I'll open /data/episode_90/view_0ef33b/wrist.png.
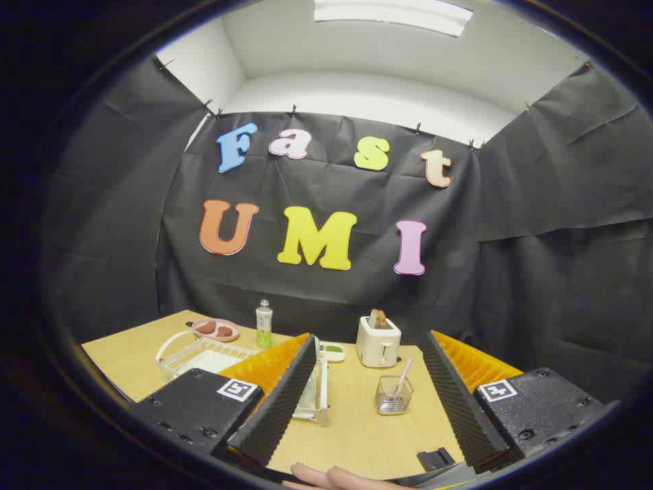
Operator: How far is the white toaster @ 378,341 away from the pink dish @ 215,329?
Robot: 65.3 cm
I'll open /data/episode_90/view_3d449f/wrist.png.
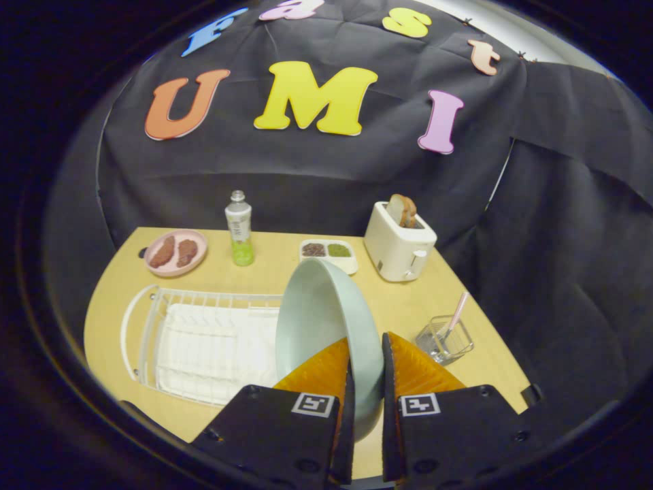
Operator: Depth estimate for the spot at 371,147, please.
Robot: 66.2 cm
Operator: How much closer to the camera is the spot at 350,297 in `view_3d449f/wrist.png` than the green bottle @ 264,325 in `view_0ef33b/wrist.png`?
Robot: 62.2 cm
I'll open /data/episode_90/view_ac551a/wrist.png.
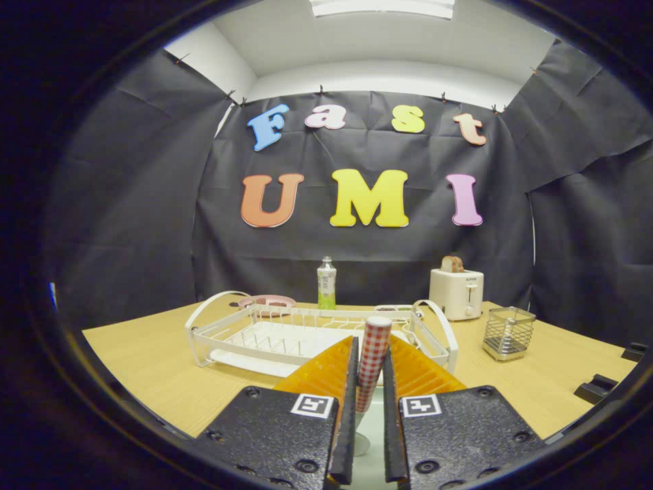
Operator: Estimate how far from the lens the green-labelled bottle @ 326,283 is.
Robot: 66.6 cm
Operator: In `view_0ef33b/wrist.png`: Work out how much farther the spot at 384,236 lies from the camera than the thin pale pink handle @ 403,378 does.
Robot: 62.0 cm
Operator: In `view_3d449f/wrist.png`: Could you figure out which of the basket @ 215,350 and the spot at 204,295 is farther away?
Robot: the spot at 204,295
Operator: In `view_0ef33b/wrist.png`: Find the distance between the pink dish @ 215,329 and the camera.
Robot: 76.2 cm
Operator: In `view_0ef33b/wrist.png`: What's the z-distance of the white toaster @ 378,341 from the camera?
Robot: 64.9 cm
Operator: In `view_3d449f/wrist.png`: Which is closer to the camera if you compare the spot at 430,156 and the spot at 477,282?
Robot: the spot at 430,156
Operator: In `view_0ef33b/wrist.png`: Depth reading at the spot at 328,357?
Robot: 69.8 cm
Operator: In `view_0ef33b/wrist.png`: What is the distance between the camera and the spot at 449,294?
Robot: 99.0 cm
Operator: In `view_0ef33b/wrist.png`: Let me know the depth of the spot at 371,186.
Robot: 107.2 cm
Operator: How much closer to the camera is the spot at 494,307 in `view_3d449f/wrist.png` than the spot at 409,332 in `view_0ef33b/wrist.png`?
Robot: 24.1 cm
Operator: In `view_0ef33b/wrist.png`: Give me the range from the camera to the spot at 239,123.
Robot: 108.6 cm
